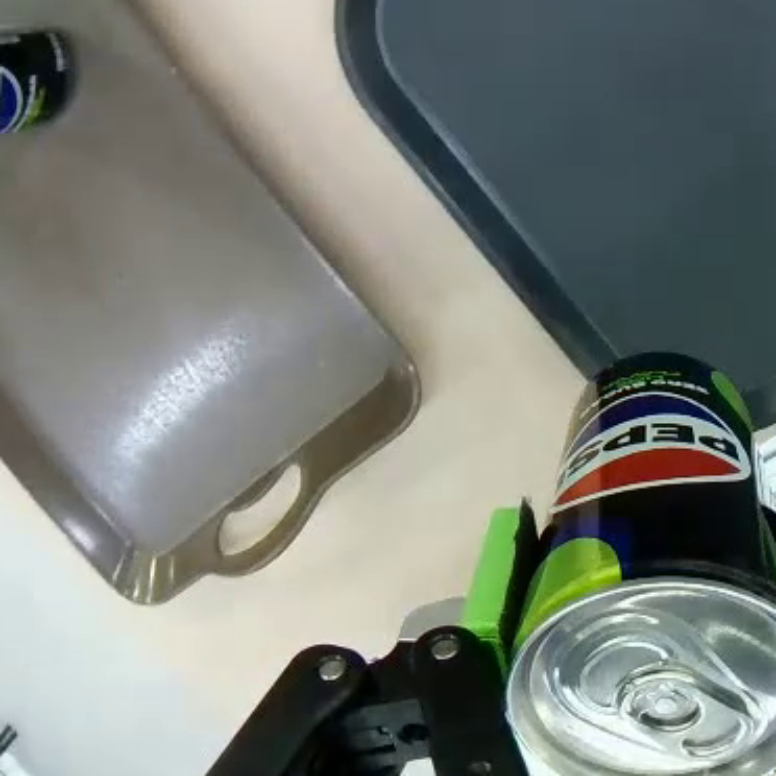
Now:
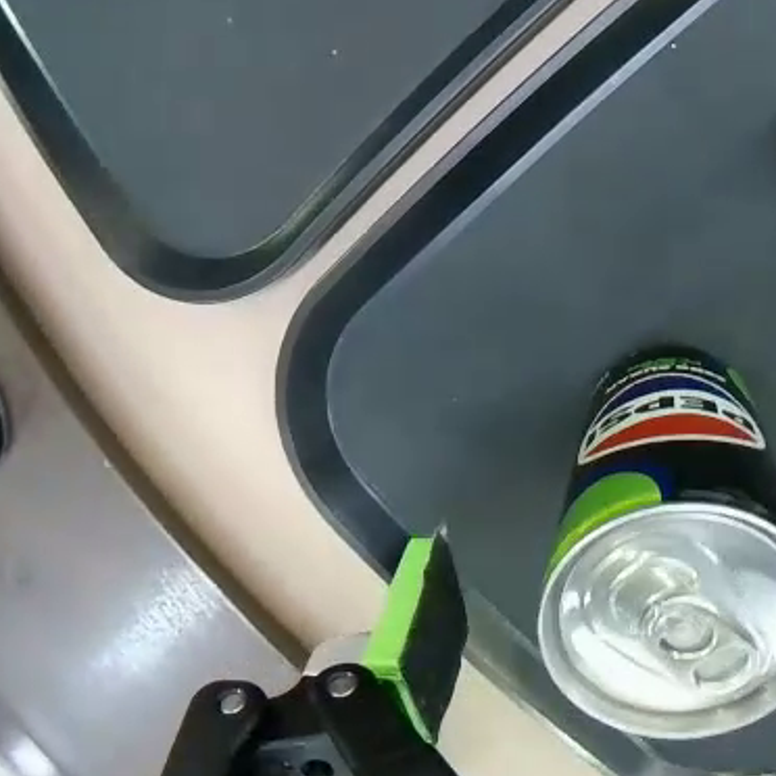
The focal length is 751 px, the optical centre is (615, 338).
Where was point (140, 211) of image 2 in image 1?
out of view
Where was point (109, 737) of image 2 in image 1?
[120, 399]
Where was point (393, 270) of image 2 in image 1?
out of view
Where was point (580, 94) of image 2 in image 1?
out of view
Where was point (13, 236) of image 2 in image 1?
out of view
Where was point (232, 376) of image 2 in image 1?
out of view
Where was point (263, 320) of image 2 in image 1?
out of view
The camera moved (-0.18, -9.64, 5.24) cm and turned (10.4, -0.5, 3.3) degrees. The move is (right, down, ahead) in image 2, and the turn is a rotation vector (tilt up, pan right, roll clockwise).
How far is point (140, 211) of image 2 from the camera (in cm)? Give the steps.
Same point in image 1: out of view, so can't triangulate
Estimated depth ~ 23.0 cm
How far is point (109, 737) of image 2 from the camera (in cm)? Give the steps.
Same point in image 1: (120, 399)
Lens distortion: too large to triangulate
Estimated depth ~ 29.3 cm
